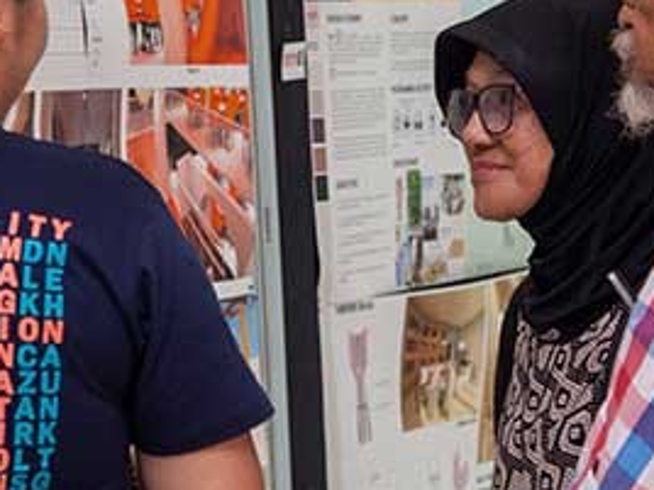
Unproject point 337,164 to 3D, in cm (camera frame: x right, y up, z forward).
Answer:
(2, 12, 386)

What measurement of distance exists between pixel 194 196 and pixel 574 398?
98 cm

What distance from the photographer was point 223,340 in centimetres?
211

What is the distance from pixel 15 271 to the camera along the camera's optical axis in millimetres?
2006

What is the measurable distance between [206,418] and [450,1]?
84.3 inches

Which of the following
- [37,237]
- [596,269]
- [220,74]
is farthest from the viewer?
[220,74]

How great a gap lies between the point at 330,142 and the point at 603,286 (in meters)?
1.16

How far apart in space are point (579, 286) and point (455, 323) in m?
1.42

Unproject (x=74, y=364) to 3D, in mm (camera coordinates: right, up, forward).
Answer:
(-193, -91, 2022)

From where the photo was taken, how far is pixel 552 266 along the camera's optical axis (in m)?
2.81

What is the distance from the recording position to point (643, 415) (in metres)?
2.20

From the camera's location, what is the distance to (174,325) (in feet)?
6.77

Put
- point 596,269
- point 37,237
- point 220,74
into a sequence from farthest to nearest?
point 220,74 → point 596,269 → point 37,237

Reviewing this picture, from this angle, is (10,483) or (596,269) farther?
(596,269)

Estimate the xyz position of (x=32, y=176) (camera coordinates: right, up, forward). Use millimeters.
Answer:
(-226, 53, 2036)

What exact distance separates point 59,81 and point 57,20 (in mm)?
77

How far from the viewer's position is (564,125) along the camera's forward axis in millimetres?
2926

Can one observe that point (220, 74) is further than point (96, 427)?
Yes

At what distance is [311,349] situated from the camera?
12.6ft

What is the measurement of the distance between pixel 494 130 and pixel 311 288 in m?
0.91

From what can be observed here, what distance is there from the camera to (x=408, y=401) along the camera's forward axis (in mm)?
4040

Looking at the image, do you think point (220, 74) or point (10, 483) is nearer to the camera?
point (10, 483)

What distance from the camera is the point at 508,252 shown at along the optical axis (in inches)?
172
